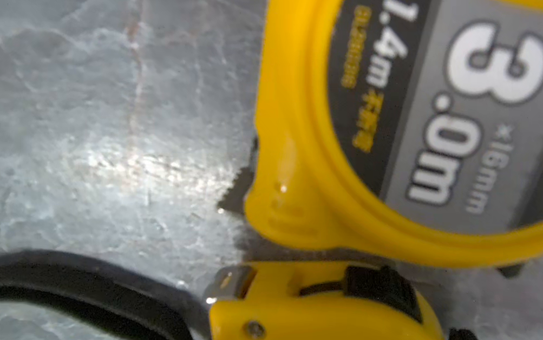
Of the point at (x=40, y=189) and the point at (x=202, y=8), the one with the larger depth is the point at (x=40, y=189).
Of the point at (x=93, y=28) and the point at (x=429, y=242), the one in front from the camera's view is the point at (x=429, y=242).
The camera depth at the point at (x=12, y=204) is 10 cm.
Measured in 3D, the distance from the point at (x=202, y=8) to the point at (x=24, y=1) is 4 cm.
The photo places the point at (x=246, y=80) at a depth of 8 cm.
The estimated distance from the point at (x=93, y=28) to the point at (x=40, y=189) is 4 cm.
